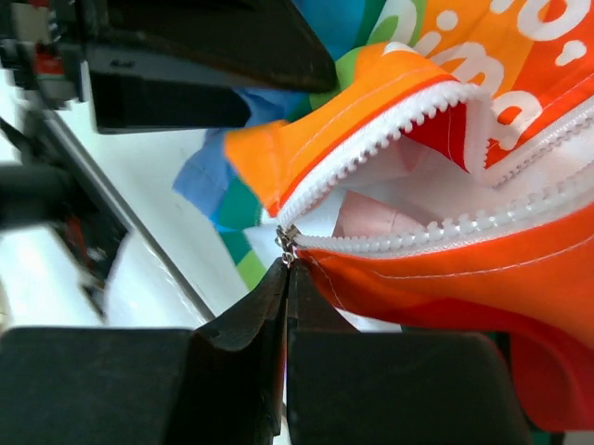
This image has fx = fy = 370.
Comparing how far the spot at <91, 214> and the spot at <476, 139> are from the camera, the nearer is the spot at <476, 139>.
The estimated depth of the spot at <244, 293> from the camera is 25.3 cm.
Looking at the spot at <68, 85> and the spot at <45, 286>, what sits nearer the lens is the spot at <68, 85>.
